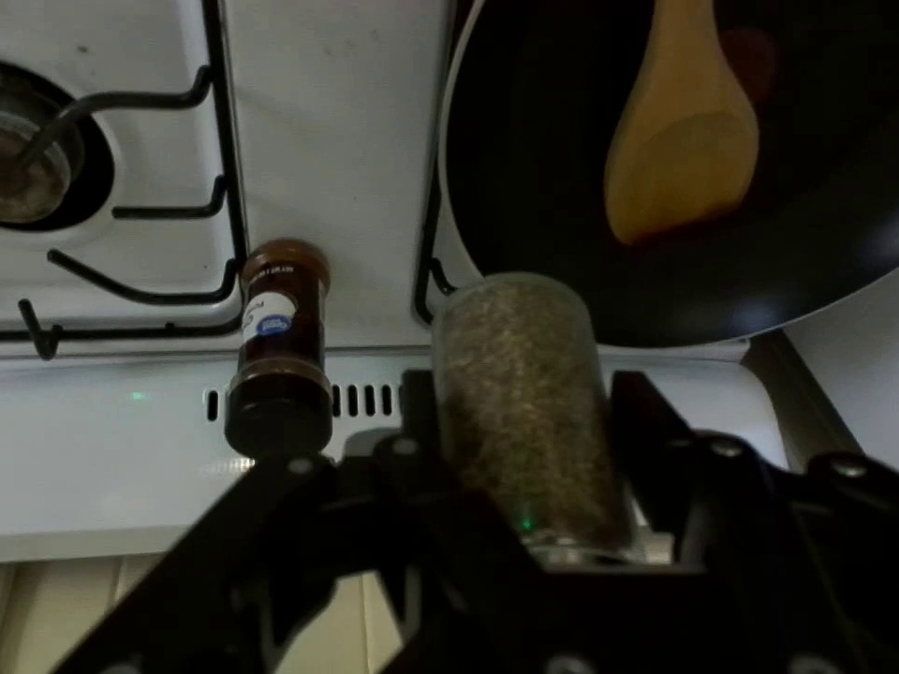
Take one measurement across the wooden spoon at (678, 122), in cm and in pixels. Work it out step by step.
True size ≈ 6.2 cm
Opposite edges: (619, 122), (757, 122)
Apparent size = 757 − 619 = 138 px
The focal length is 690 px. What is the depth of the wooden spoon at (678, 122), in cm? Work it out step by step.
Distance from the camera = focal length × true size / apparent size = 690 × 6.2 / 138 = 31.0 cm
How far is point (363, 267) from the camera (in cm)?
40.7
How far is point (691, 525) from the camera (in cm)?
11.3
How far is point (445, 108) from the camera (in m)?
0.255
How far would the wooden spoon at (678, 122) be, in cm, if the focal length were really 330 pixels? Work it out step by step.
Distance from the camera = focal length × true size / apparent size = 330 × 6.2 / 138 = 14.8 cm
